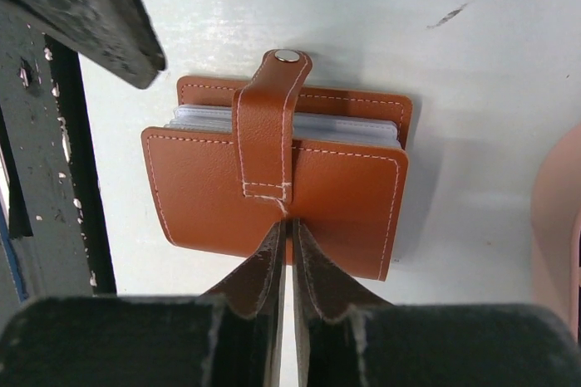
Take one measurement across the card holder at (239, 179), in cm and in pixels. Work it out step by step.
Real size ~ 10.1 cm
Edge pixels: (142, 133), (405, 176)
Size in pixels = sqrt((405 - 142)**2 + (176 - 133)**2) = 266 px
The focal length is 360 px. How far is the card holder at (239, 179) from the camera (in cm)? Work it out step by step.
Depth = focal length * real size / size in pixels = 360 * 10.1 / 266 = 13.7 cm
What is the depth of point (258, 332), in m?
0.044
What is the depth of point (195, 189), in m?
0.148
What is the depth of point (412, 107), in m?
0.145
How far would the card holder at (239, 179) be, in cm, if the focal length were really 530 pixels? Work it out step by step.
Depth = focal length * real size / size in pixels = 530 * 10.1 / 266 = 20.1 cm
